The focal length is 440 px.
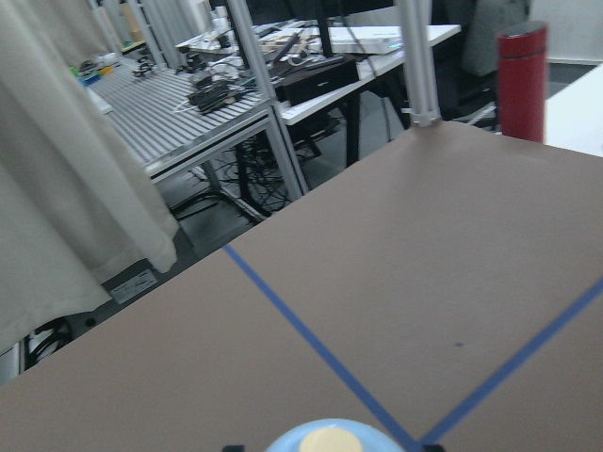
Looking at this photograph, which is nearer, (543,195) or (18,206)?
(543,195)

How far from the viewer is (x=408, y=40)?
63.9 centimetres

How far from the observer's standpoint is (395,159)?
2.209 ft

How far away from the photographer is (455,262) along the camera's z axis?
469 millimetres

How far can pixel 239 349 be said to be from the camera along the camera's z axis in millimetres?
474

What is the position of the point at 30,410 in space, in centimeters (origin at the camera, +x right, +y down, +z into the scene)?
(-31.6, 21.3, 50.7)

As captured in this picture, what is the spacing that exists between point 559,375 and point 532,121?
379mm

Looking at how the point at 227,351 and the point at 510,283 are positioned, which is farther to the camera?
the point at 227,351

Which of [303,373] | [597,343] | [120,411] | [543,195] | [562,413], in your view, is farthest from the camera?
[543,195]

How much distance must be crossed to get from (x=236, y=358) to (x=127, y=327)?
7.37 inches

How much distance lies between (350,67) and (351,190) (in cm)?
71.4

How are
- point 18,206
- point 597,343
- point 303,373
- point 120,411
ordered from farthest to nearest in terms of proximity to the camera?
point 18,206
point 120,411
point 303,373
point 597,343

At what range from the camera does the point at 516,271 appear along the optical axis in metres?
0.43

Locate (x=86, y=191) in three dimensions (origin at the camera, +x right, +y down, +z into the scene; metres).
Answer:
(-0.368, -0.062, 0.746)

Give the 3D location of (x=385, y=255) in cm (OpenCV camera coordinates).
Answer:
(9.9, 3.3, 51.3)

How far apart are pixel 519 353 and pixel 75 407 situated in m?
0.46

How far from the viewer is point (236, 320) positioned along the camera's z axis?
51.1 centimetres

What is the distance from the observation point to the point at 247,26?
0.96 meters

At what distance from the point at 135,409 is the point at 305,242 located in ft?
0.91

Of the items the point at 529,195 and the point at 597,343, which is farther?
the point at 529,195

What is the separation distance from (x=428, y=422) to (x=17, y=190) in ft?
2.22

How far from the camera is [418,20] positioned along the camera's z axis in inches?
24.26

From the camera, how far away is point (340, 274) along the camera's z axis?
20.18 inches
